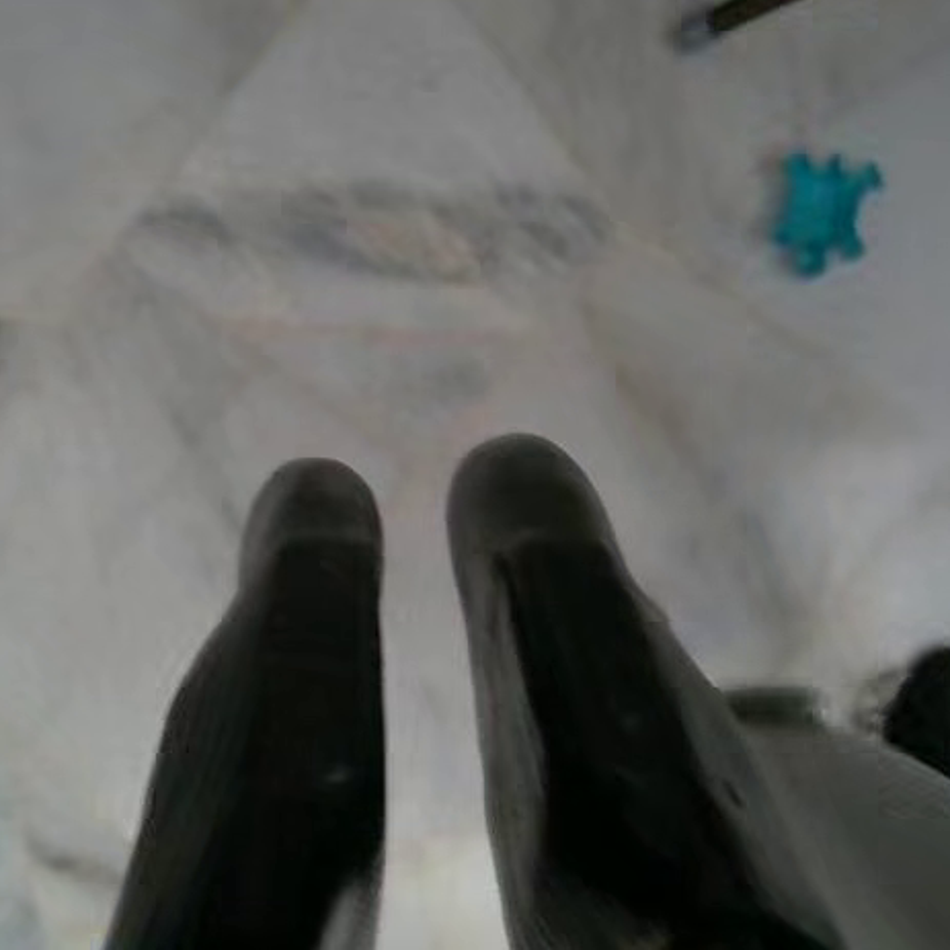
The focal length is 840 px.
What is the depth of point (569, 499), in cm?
8.4
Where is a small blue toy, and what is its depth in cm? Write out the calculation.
Pixel: (825, 195)
Opposite edges: (819, 273), (836, 154)
Apparent span = sqrt((836 - 819)^2 + (273 - 154)^2) = 120 px
True span ≈ 9.0 cm
Distance = focal length * true span / apparent span = 840 * 9.0 / 120 = 63.0 cm
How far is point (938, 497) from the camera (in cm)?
61.3
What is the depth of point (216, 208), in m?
0.687
